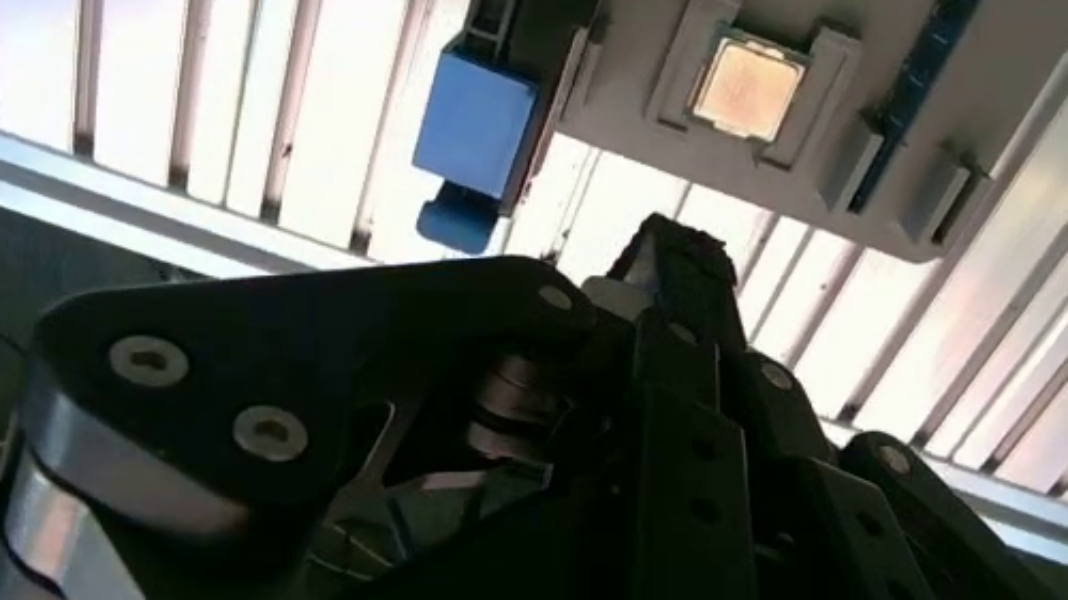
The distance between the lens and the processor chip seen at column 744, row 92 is 31 centimeters.
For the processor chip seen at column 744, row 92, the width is 3 centimeters.
